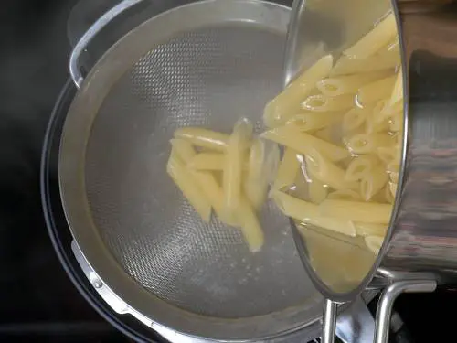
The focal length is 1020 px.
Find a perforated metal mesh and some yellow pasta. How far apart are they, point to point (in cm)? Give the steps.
Perforated metal mesh: pixel (154, 199), depth ≈ 60.1 cm
Yellow pasta: pixel (235, 165), depth ≈ 57.6 cm
Offset across the image ≈ 5.2 cm
Depth offset = 60.1 − 57.6 = 2.5 cm
Straight-line distance = √(offset across the image² + depth offset²) = √(5.2² + 2.5²) = 5.8 cm
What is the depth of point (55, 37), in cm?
62.4
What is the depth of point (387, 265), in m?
0.471
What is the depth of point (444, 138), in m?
0.435
